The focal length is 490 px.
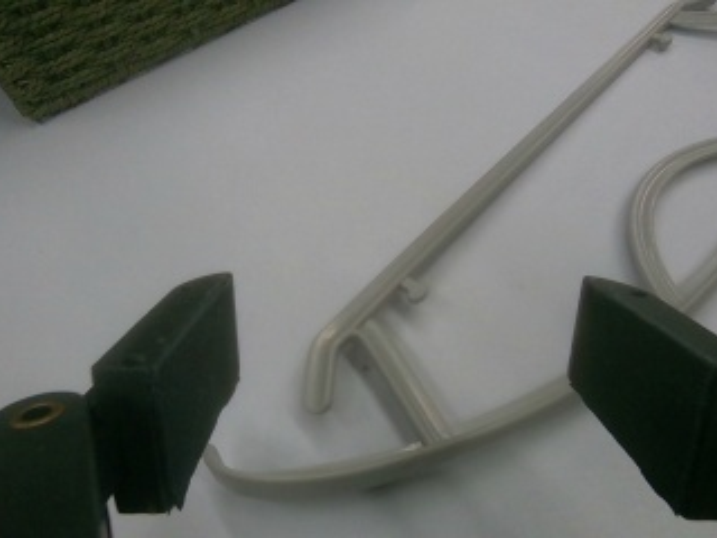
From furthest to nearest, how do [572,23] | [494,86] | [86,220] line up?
1. [572,23]
2. [494,86]
3. [86,220]

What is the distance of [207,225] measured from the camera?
0.230m

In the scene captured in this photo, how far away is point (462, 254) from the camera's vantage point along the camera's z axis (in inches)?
8.15

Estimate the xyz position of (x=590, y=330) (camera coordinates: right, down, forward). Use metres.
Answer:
(0.045, 0.012, 0.095)

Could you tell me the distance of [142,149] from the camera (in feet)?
0.880

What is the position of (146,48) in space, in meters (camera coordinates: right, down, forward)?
(-0.132, -0.138, 0.304)

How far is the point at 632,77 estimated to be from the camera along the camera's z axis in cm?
26.7

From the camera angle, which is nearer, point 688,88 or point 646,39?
point 688,88

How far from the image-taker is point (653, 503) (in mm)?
146

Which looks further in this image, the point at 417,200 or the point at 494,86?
the point at 494,86

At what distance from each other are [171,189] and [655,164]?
232 mm

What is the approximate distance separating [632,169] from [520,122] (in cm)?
5.9

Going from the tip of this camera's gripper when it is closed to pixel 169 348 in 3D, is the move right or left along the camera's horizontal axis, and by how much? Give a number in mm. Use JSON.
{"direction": "left", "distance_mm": 36}

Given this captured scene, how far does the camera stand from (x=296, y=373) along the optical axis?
0.182 metres

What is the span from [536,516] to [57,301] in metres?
0.206

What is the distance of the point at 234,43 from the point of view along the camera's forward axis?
0.325 m

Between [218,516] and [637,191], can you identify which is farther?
[637,191]

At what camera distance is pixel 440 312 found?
19.2 centimetres

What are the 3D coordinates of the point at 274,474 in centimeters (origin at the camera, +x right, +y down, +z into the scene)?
(-2.7, 6.7, 15.9)

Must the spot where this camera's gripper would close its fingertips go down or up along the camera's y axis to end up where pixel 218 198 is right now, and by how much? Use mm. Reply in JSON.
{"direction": "up", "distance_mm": 41}

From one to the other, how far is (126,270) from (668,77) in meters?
0.297

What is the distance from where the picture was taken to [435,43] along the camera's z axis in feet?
0.998

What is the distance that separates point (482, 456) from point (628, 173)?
151 mm

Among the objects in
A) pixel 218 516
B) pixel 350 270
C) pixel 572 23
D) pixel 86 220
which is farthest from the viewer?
pixel 572 23

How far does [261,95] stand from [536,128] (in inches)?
6.17

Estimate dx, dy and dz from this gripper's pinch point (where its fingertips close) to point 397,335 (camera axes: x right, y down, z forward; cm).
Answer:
(0.6, 1.9, 7.6)

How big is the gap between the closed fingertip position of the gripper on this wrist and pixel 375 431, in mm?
73
